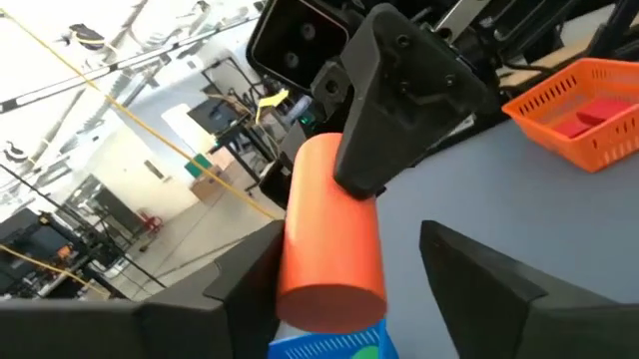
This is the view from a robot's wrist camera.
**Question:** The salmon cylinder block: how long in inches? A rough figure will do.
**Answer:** It's 3 inches long.

